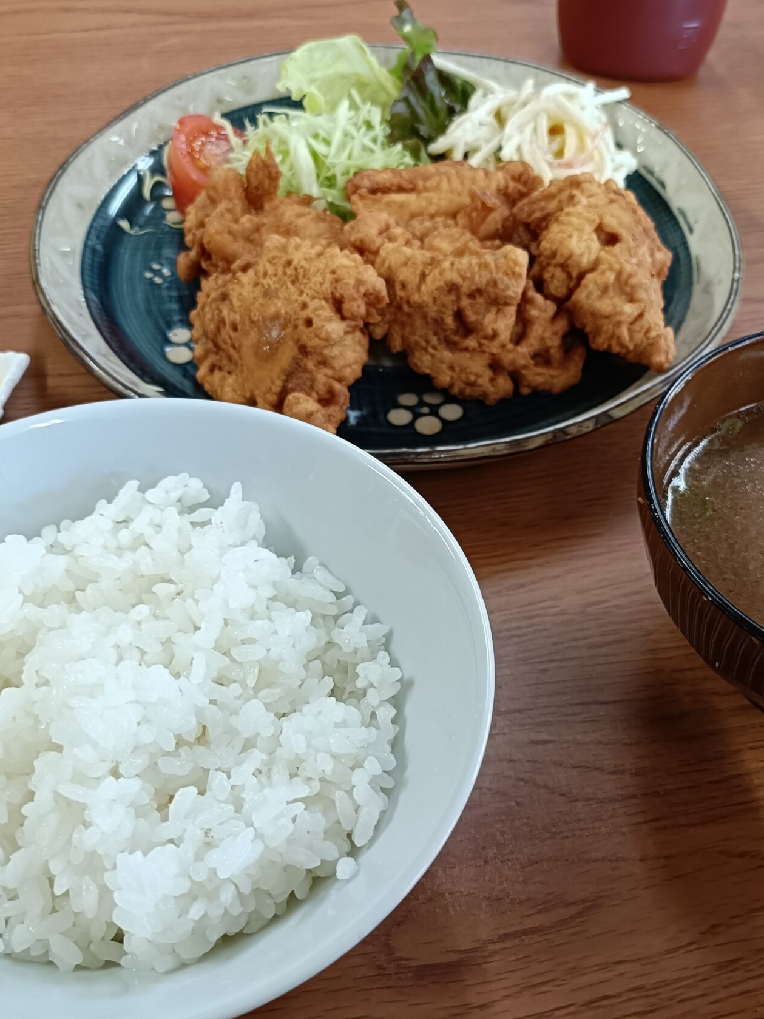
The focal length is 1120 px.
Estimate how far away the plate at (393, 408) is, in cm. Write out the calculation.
Endpoints: (33, 257), (740, 257)
True size ≈ 24.4 cm
Size in pixels = 740 - 33 = 707 px
Depth = focal length × true size / size in pixels = 1120 × 24.4 / 707 = 38.7 cm
